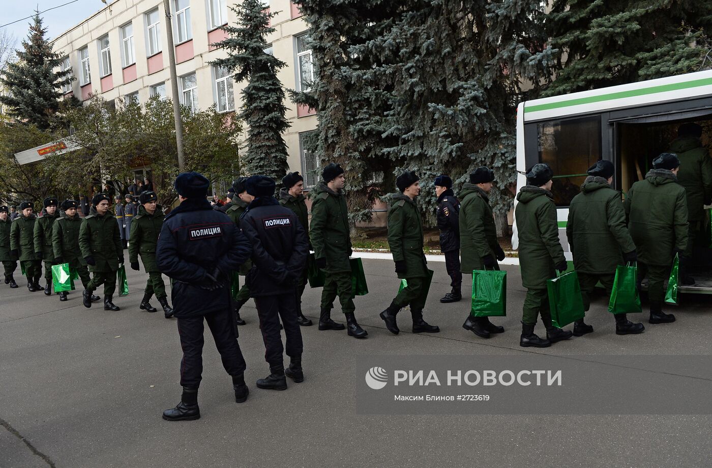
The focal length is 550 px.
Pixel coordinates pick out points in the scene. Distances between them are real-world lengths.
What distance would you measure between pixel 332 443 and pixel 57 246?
8370mm

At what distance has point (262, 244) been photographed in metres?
4.75

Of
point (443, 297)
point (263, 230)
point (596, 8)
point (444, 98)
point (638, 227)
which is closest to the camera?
point (263, 230)

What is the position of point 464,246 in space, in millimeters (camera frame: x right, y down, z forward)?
(1236, 145, 6281)

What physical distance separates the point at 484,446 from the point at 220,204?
1315cm

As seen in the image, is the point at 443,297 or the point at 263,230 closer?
the point at 263,230

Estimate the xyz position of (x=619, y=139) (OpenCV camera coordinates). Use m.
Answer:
(3.55, -1.27, 7.44)

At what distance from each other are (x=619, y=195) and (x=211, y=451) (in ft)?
14.9

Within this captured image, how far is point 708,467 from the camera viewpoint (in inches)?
122

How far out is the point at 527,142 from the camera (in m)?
7.88

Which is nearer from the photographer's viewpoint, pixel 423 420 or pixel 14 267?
pixel 423 420

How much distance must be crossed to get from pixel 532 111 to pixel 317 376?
4.99 metres

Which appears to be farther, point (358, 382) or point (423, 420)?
point (358, 382)

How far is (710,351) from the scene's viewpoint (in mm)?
5078

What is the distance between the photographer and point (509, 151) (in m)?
12.4

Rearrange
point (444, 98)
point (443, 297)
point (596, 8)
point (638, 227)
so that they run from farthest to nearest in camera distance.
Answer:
1. point (444, 98)
2. point (596, 8)
3. point (443, 297)
4. point (638, 227)

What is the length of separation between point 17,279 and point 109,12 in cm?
2295

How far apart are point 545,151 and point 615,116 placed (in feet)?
3.32

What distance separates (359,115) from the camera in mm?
14727

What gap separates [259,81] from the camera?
18594mm

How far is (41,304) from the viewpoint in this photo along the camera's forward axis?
32.4ft

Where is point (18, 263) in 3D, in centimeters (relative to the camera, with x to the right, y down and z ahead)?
(-1222, 105, 1995)

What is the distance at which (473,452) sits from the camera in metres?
3.43
